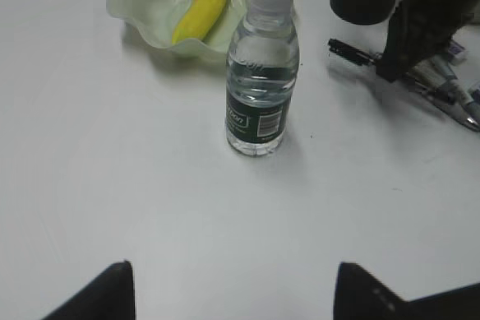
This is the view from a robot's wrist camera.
Query: Give me the side offset to the plate at 146,25, measured from the fingertips. [centimetres]
Result: 9.7 to the left
Query: From the tips of the fingers, how far forward along the approach axis is the plate at 146,25 in centimetres? Digits only.
Result: 41.2
Query: Vertically, in the tool's frame, how far is it from the tool tip's line to the plate at 146,25 in centimetres?
Result: 7.6 up
